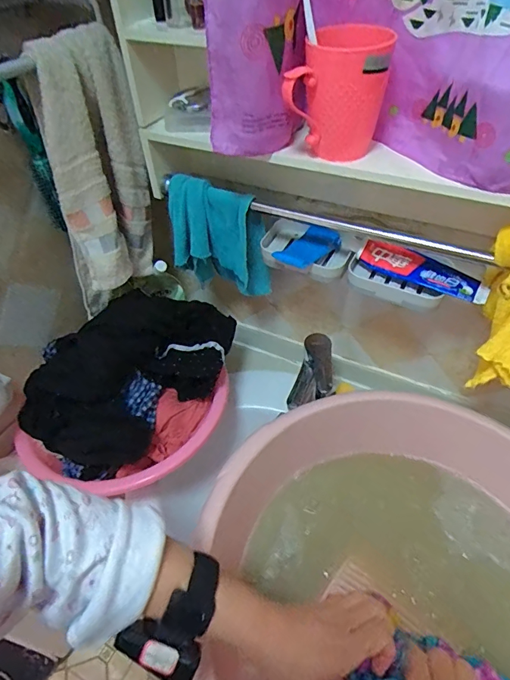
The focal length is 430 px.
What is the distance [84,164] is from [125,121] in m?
0.089

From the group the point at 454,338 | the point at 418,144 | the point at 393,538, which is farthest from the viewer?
the point at 454,338

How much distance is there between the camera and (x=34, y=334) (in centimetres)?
78.0

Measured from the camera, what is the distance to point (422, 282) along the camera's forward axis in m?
0.540

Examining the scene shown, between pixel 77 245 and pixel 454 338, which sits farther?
pixel 454 338

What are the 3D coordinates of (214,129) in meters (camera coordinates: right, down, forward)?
(-0.045, -0.236, 0.477)

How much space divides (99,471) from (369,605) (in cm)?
41.1

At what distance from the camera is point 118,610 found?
0.304 m

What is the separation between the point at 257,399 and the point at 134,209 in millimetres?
423

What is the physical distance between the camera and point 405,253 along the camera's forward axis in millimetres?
565

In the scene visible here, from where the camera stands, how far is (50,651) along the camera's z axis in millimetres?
1121

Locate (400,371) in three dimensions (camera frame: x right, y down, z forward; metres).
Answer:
(0.260, 0.057, 0.762)

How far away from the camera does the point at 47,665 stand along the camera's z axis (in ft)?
3.666

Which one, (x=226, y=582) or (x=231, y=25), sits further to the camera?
(x=231, y=25)

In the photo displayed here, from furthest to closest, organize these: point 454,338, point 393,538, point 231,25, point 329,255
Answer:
point 454,338
point 329,255
point 393,538
point 231,25

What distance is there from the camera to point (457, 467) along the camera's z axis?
59.8 centimetres

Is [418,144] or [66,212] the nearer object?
[418,144]

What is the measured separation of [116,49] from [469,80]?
0.403 metres

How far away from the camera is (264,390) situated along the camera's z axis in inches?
34.40

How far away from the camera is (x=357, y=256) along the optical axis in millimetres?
574

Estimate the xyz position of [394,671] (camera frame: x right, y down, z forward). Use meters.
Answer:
(0.116, 0.276, 0.353)

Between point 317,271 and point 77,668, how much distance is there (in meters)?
1.222

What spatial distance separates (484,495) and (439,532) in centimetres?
8.5
